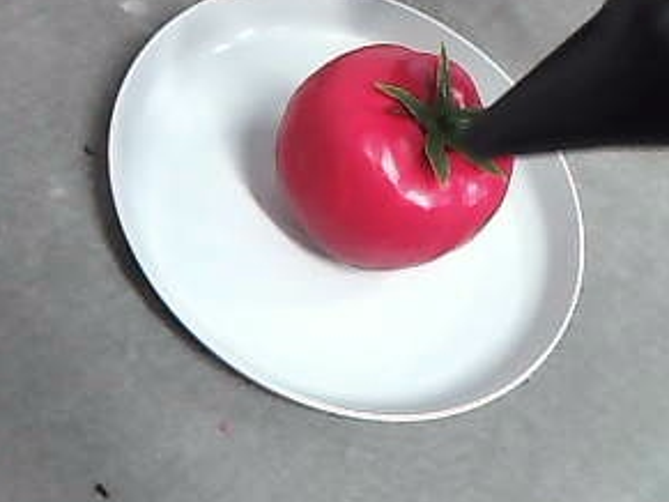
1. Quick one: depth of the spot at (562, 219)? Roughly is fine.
The depth at the spot at (562, 219) is 428 millimetres.
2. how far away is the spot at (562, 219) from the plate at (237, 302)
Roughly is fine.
As the crow flies, the plate at (237, 302) to the spot at (562, 219) is 144 millimetres.
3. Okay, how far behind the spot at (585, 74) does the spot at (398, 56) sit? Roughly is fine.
The depth of the spot at (398, 56) minus the depth of the spot at (585, 74) comes out to 95 millimetres.
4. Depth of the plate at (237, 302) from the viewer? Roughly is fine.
The image puts the plate at (237, 302) at a depth of 372 millimetres.
